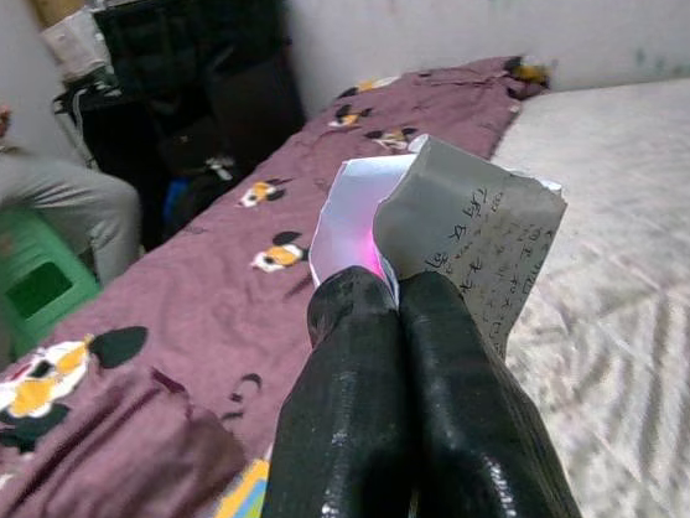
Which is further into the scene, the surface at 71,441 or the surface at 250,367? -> The surface at 250,367
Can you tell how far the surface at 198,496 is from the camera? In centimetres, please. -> About 47.2 cm
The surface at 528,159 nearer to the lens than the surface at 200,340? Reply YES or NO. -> NO
